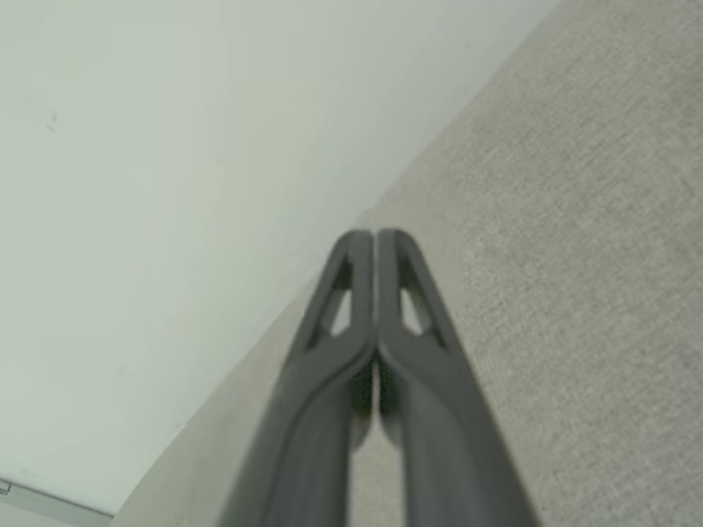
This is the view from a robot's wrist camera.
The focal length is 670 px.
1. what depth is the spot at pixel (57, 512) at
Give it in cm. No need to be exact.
108 centimetres
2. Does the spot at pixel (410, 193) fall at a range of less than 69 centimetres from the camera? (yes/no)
Yes
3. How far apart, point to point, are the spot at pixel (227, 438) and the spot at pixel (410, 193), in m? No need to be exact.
0.23 metres
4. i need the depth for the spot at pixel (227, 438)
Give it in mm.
501 millimetres
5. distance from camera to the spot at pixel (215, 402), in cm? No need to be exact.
60 centimetres
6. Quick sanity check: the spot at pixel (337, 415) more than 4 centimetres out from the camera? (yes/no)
Yes
